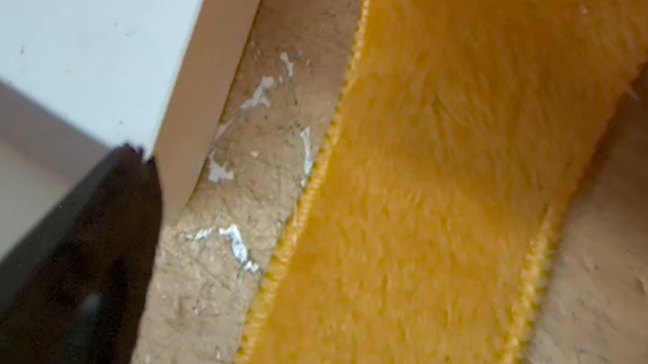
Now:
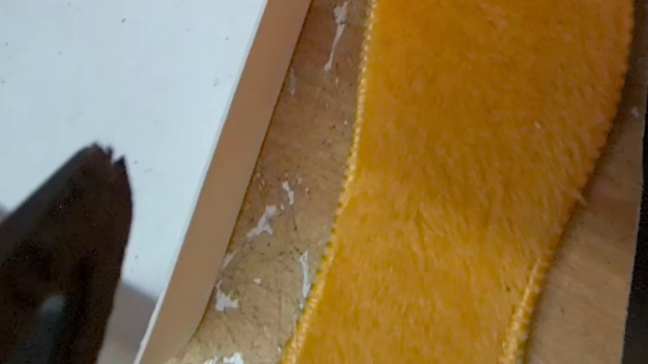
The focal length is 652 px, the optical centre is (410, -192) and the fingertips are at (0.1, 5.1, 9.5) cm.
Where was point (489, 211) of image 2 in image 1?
[521, 102]
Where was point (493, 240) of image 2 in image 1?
[525, 135]
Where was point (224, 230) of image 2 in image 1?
[216, 100]
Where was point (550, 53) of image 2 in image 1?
out of view
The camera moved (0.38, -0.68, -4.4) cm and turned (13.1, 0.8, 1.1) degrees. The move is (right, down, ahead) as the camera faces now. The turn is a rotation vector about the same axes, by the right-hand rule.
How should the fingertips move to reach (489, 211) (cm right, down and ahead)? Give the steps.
Same point in image 1: (521, 102)
Lens distortion: small, but non-square pixels can throw off triangulation
Depth by eye ≈ 18.2 cm
Right of the camera ≈ 2.2 cm
Down from the camera ≈ 10.5 cm
Offset = (right, down, depth) − fingertips = (2.2, 10.5, 18.2) − (0.1, 5.1, 9.5) = (2.1, 5.4, 8.7) cm
Between the fingers? no
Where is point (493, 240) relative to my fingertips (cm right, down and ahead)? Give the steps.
Same point in image 1: (525, 135)
Lens distortion: small
Without the rotation = (525, 135) rotated by (-13.1, -0.8, -1.1) degrees = (542, 346)
Disparity in y = 346 − 240 = 106 px
Pixels from centre = 346 − (-192) = 538 px
Depth = (focal length × move down − pixels from centre × move ahead) / disparity = (652 × (-0.68) − 538 × (-4.4)) / 106 = (-443.36 − (-2367.2)) / 106 = 1923.84 / 106 = 18.1 cm
Right of the camera ≈ 2.3 cm
Down from the camera ≈ 11.2 cm
Offset = (right, down, depth) − fingertips = (2.3, 11.2, 18.1) − (0.1, 5.1, 9.5) = (2.2, 6.1, 8.6) cm
Between the fingers? no
